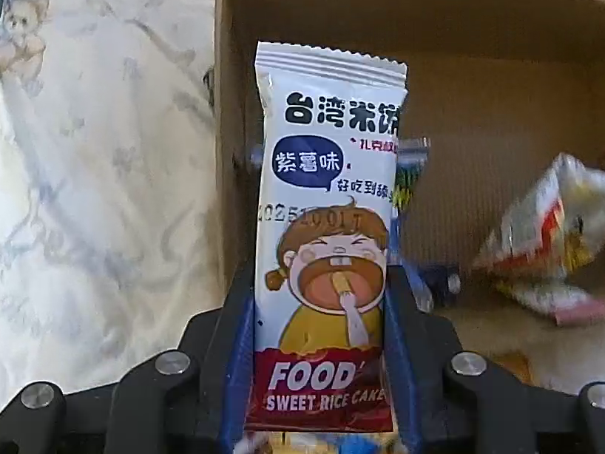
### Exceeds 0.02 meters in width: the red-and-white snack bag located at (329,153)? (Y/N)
Y

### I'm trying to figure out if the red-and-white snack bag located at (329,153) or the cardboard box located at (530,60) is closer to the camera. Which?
the red-and-white snack bag

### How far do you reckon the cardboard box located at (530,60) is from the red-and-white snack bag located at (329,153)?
around 11 inches

